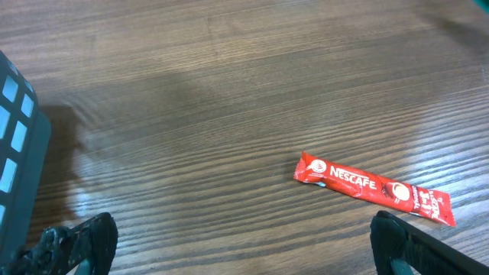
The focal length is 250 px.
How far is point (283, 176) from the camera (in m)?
0.255
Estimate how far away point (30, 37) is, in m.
0.347
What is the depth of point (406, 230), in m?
0.075
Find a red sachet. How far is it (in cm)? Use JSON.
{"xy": [425, 202], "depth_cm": 23.9}
